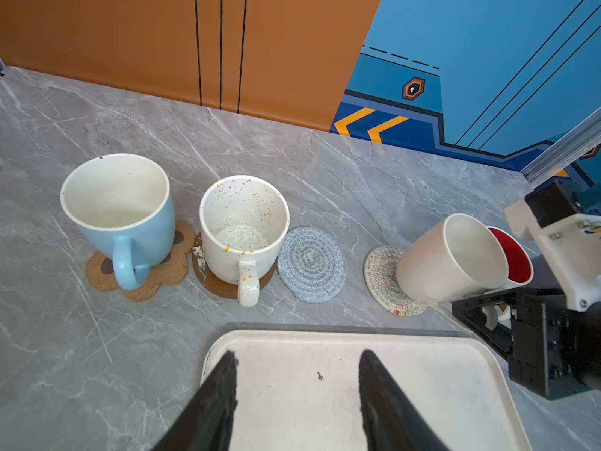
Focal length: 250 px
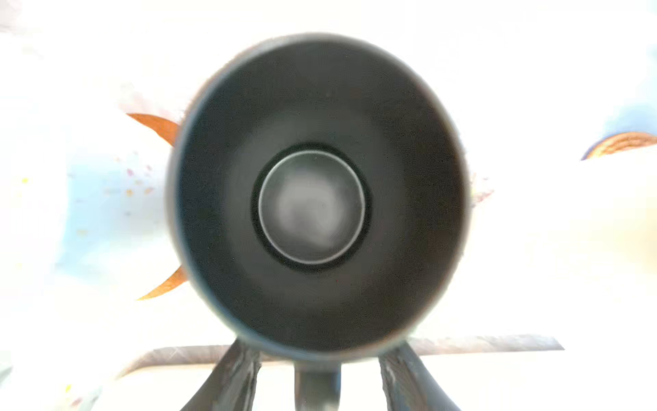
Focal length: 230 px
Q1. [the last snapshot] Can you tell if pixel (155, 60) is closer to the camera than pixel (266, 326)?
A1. Nope.

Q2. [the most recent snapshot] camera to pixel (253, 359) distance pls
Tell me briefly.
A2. Roughly 82 mm from the viewpoint.

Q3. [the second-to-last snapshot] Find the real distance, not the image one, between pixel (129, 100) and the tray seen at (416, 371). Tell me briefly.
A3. roughly 593 mm

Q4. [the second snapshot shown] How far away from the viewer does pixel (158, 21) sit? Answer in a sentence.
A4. I'd estimate 165 mm.

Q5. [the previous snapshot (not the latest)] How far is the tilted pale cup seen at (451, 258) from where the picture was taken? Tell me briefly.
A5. About 259 mm.

